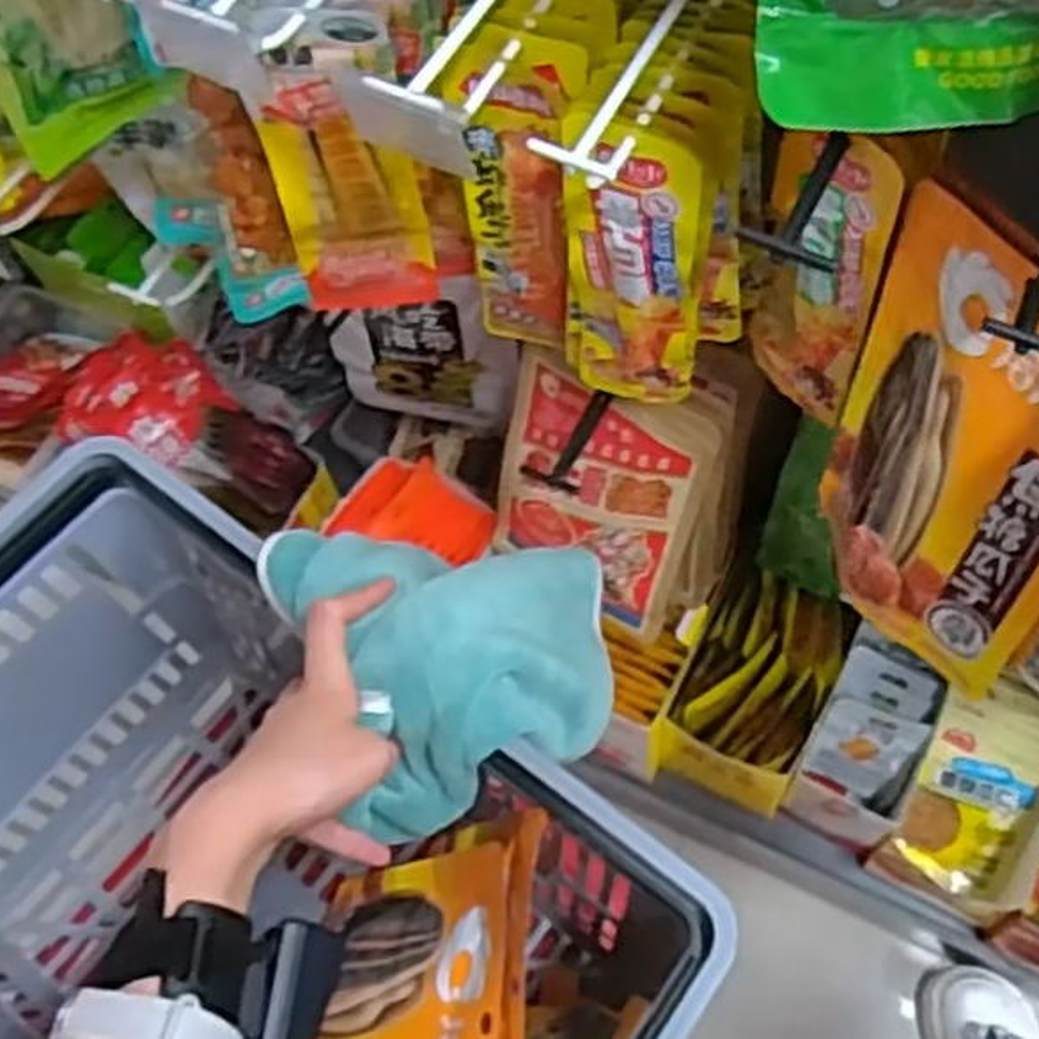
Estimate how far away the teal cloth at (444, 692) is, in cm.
60.3
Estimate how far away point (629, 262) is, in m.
0.618
